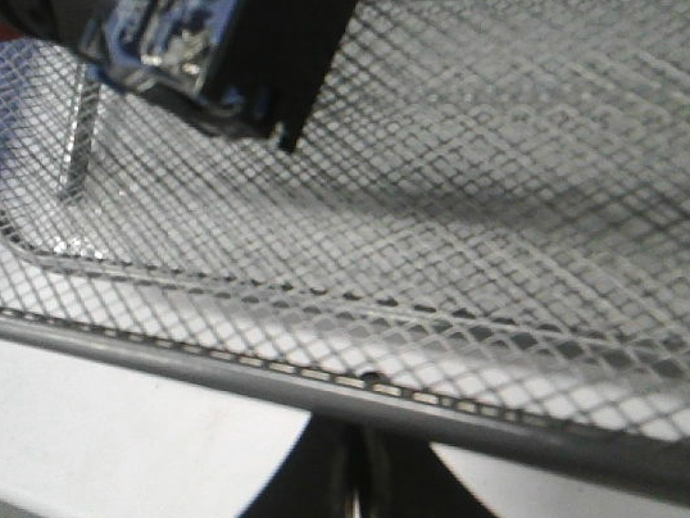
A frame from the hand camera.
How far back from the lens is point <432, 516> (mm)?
Around 70 millimetres.
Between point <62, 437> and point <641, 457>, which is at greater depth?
Point <62, 437> is the farther one.
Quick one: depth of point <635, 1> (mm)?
190 millimetres.
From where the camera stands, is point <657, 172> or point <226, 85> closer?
Point <226, 85> is nearer the lens.
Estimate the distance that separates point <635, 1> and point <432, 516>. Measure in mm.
About 177 millimetres apart.
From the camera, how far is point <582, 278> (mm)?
That's 186 millimetres.
